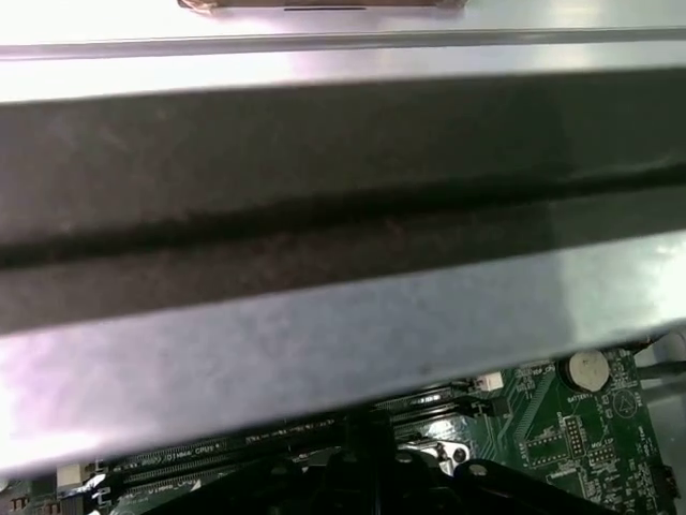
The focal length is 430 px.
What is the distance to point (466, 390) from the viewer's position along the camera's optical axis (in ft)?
0.55

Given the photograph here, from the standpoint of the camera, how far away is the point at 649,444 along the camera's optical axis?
0.631ft

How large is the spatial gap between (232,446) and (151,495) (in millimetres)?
32

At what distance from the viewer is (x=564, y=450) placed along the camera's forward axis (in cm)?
18.4

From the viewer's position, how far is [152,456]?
5.94 inches

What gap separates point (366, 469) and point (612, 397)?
0.496 feet

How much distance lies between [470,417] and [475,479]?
0.08m

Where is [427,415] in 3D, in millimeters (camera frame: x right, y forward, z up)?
(35, 174, -62)

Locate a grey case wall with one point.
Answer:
[322, 321]

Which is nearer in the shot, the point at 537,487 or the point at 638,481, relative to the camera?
the point at 537,487

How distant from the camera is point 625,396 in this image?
0.638ft

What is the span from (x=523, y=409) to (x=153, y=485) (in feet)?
0.50

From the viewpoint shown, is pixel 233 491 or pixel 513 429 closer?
pixel 233 491

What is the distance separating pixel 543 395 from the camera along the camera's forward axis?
0.613 ft

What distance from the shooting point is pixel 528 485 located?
97 millimetres

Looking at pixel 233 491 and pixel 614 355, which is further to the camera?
pixel 614 355

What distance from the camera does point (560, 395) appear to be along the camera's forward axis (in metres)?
0.19

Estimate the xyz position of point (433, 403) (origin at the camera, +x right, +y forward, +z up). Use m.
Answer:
(0.037, 0.170, -0.056)
